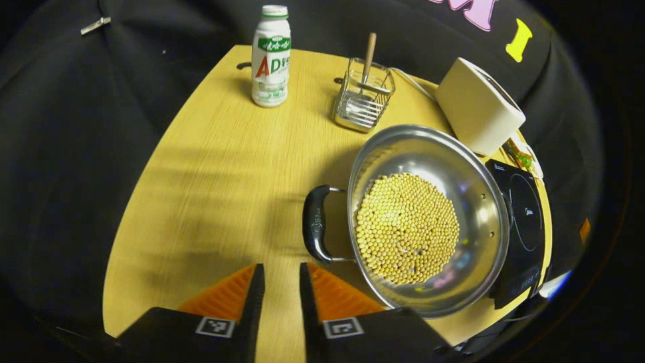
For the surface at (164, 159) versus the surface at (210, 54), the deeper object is the surface at (210, 54).
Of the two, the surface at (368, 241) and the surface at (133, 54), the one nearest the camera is the surface at (368, 241).
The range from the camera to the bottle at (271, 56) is 24.0 centimetres.
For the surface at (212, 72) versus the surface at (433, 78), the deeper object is the surface at (433, 78).
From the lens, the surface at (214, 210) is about 22.0 centimetres away.
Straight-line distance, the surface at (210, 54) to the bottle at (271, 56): 42.2 centimetres.
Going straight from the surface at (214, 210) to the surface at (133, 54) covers 66.2 centimetres.
